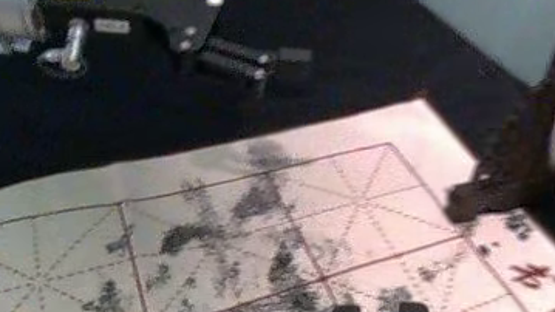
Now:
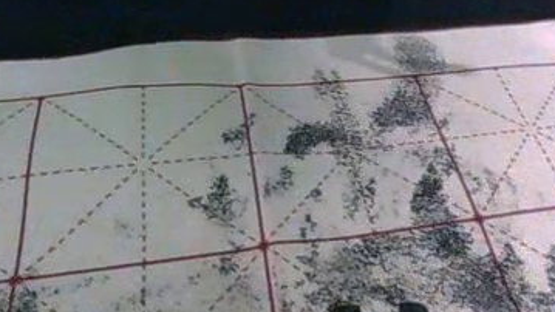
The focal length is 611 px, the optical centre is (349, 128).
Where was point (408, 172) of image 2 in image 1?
[265, 251]
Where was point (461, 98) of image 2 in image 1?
[304, 184]
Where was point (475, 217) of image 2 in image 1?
[320, 277]
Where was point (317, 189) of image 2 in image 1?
[191, 277]
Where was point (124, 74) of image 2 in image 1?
[14, 209]
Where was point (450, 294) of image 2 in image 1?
out of view
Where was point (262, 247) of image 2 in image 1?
out of view
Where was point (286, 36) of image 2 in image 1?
[155, 155]
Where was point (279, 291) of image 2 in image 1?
out of view
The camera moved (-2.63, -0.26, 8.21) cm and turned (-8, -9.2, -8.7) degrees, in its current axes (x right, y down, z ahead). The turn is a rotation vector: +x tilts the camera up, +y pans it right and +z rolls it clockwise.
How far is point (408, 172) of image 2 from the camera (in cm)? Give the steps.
In image 1: (265, 251)
Lens distortion: small
With the camera's turn undone = (265, 251) rotated by (8, 9.2, 8.7) degrees = (353, 157)
Shift in x = 353 - 408 = -55 px
Pixels from centre = 353 - 349 = 4 px
Depth = (focal length · move right - pixels from centre · move ahead) / shift = (611 · (-2.63) - 4 · 8.21) / (-55) = (-1606.93 - 32.84) / (-55) = -1639.77 / (-55) = 29.8 cm
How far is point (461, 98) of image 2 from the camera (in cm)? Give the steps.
In image 1: (304, 184)
Lens distortion: small
With the camera's turn undone = (304, 184) rotated by (8, 9.2, 8.7) degrees = (401, 99)
Shift in x = 401 - 461 = -60 px
Pixels from centre = 401 - 349 = 52 px
Depth = (focal length · move right - pixels from centre · move ahead) / shift = (611 · (-2.63) - 52 · 8.21) / (-60) = (-1606.93 - 426.92) / (-60) = -2033.85 / (-60) = 33.9 cm
